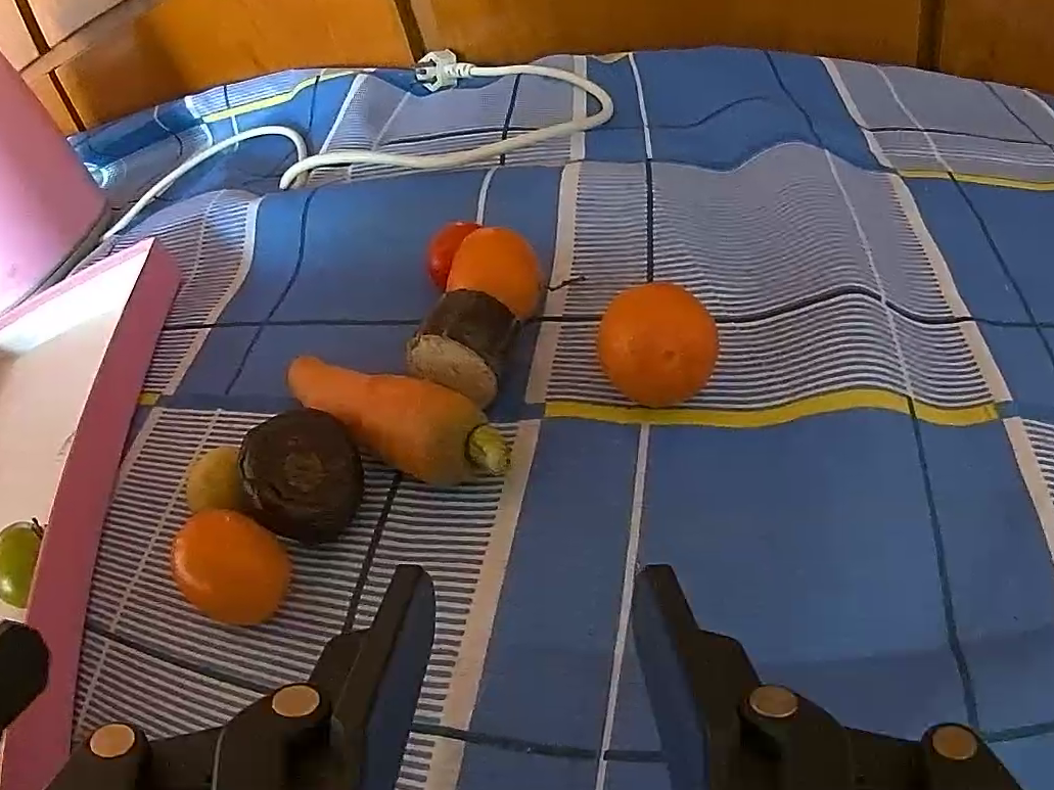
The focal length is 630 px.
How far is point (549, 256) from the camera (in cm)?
25.6
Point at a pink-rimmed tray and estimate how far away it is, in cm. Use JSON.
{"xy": [26, 425], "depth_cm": 25.8}
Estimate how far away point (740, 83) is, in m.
0.323
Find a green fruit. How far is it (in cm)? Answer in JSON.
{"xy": [14, 550], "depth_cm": 16.7}
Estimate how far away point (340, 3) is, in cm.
38.3
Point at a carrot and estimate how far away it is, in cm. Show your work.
Pixel: (418, 425)
Endpoints: (378, 455), (416, 378)
Apparent size = √((416 - 378)² + (455 - 378)²) = 86 px
Physical size ≈ 2.6 cm
Depth = focal length · physical size / apparent size = 630 · 2.6 / 86 = 19.0 cm
